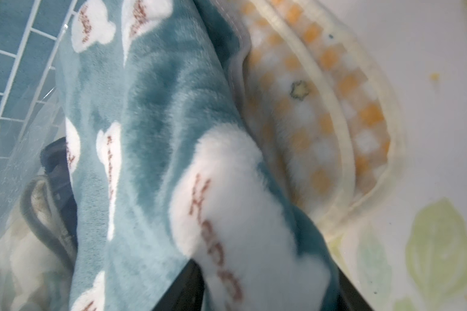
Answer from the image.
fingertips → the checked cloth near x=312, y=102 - 10.4 cm
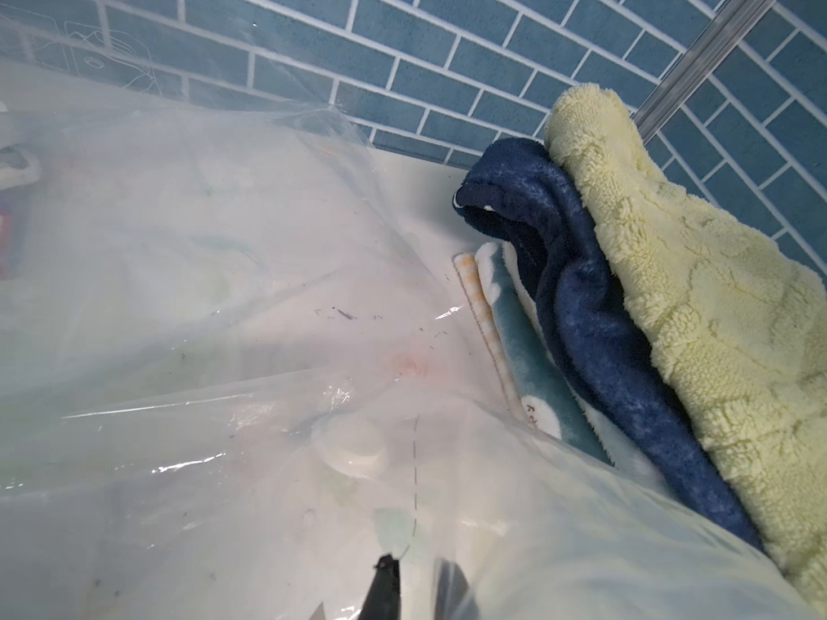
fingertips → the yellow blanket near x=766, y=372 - 23.5 cm
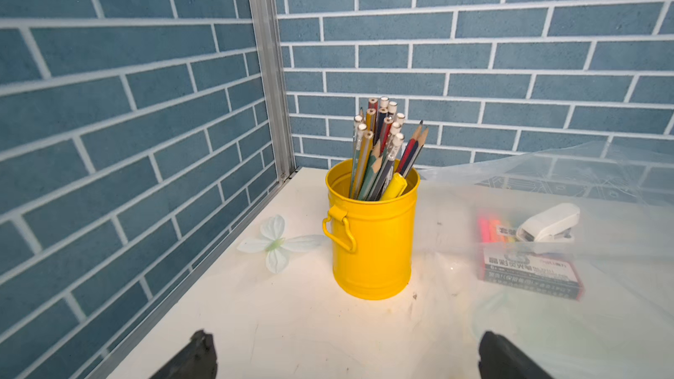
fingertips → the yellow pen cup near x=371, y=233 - 15.6 cm
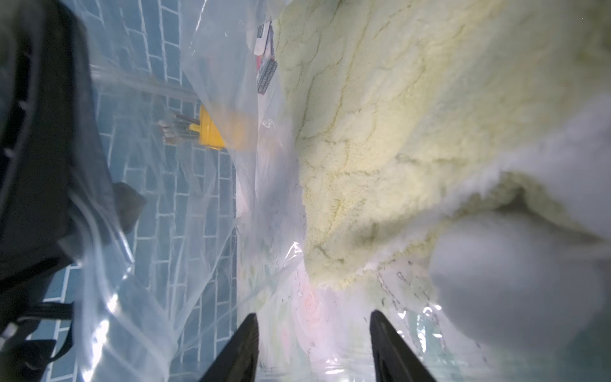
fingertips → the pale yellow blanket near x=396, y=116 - 12.7 cm
